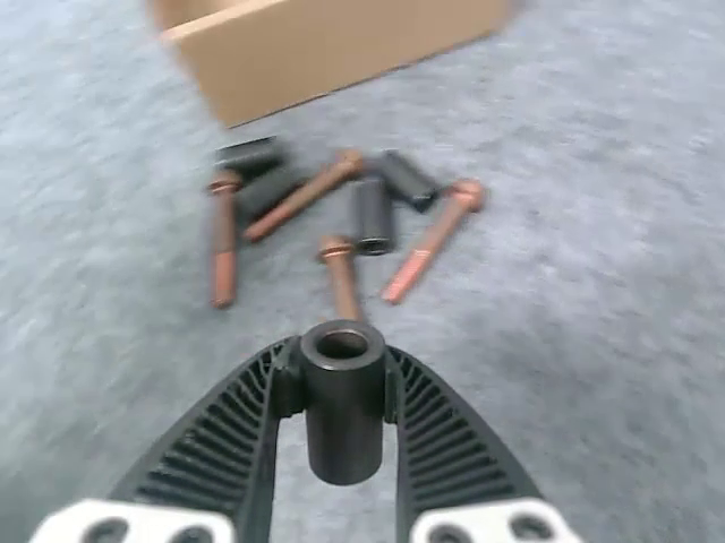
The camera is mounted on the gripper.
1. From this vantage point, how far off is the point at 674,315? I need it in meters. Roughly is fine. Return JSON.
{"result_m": 0.23}
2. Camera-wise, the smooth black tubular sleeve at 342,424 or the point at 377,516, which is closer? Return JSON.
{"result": "smooth black tubular sleeve at 342,424"}
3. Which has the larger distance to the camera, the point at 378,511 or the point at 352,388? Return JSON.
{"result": "point at 378,511"}
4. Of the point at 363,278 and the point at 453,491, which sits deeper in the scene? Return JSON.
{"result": "point at 363,278"}
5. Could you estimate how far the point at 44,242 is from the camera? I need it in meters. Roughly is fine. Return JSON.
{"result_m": 0.29}
